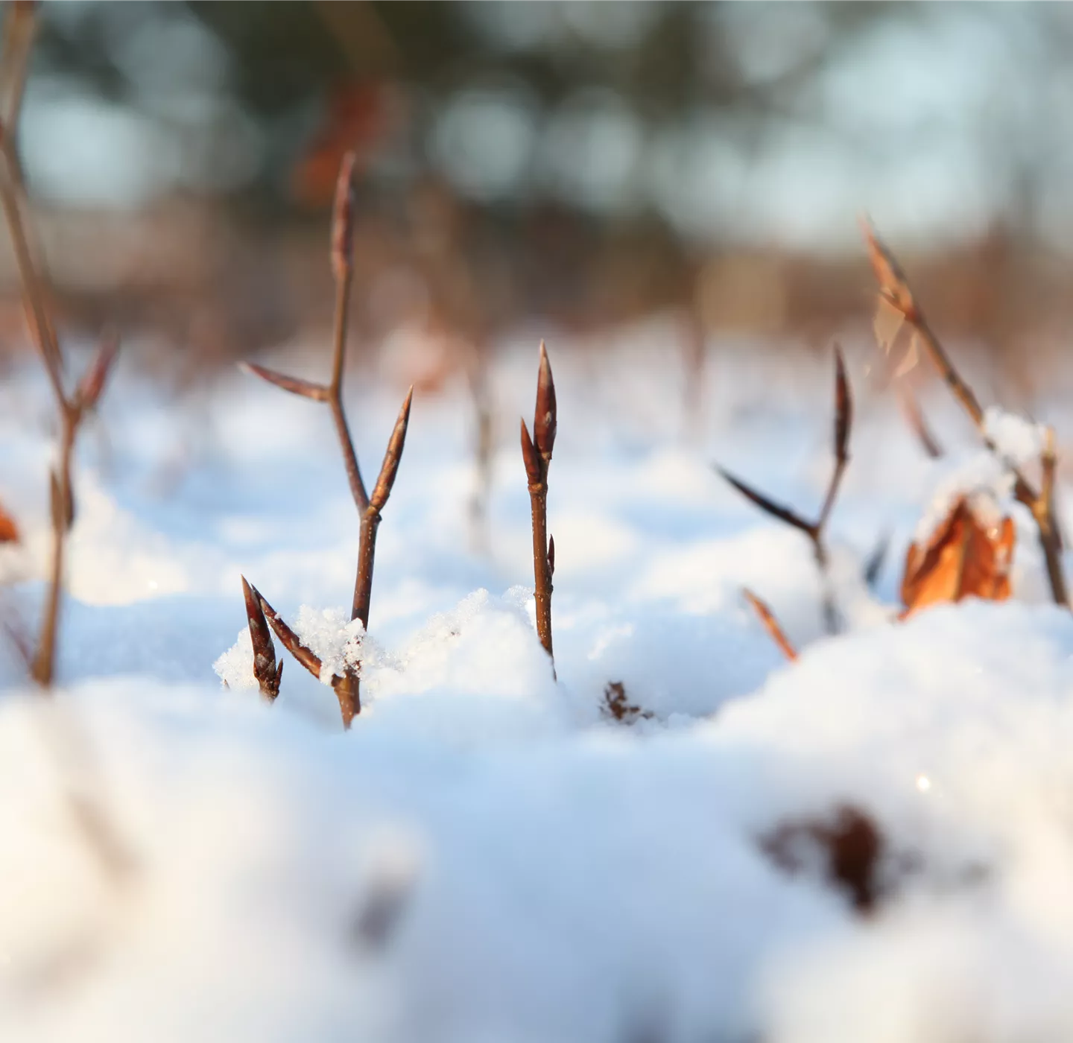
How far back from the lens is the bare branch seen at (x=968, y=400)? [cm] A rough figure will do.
24 cm
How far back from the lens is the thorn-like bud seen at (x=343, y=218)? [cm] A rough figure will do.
22 cm
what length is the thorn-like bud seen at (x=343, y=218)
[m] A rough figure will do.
0.02 m
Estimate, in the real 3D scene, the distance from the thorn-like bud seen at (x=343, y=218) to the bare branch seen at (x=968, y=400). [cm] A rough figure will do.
11 cm
